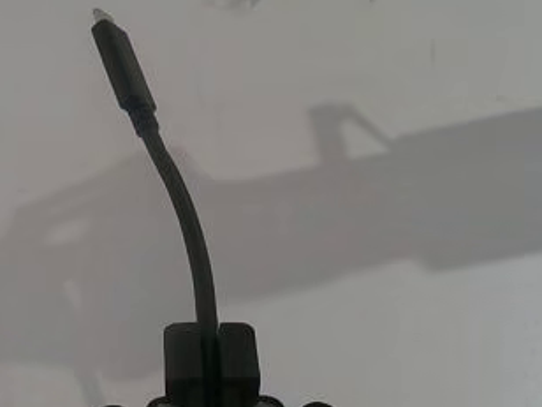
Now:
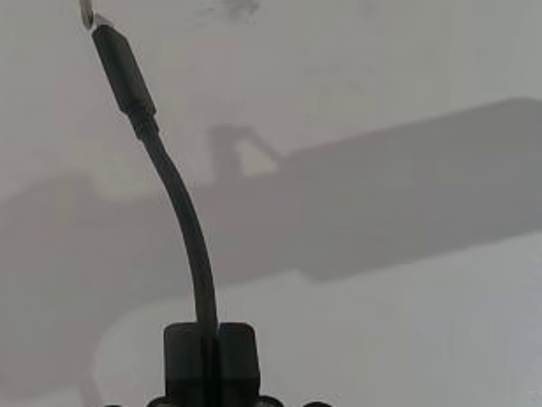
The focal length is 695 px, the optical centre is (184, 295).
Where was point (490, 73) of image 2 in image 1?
[493, 66]
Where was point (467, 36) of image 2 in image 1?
[470, 28]
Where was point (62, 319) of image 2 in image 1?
[62, 314]
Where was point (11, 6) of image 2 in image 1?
out of view
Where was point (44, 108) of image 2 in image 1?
[44, 101]
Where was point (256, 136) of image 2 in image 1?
[257, 130]
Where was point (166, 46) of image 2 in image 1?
[167, 39]
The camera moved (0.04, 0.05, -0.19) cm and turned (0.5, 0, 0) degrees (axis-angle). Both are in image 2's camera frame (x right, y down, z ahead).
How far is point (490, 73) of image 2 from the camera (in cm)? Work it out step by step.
Match in image 1: (493, 66)
Lens distortion: small
Without the rotation = (493, 66) rotated by (-0.5, 0, 0) degrees = (492, 73)
Disparity in x = 492 - 490 = 2 px, too small to triangulate
Depth ~ 34.2 cm
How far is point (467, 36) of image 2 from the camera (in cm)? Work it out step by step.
Match in image 1: (470, 28)
Lens distortion: small
Without the rotation = (470, 28) rotated by (-0.5, 0, 0) degrees = (469, 35)
Disparity in x = 469 - 467 = 2 px, too small to triangulate
Depth ~ 35.8 cm
